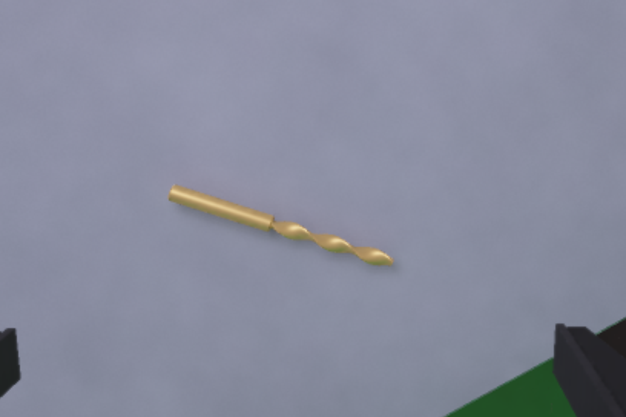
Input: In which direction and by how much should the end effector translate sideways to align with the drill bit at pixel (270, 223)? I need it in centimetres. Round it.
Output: Left 2 centimetres.
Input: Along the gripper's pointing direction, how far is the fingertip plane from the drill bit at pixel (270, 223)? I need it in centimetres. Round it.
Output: 10 centimetres.
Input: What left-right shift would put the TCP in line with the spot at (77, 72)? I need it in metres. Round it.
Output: Left 0.09 metres.
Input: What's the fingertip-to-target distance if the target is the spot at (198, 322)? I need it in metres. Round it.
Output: 0.13 metres.
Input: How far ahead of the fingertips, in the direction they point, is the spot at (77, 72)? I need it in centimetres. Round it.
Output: 11 centimetres.
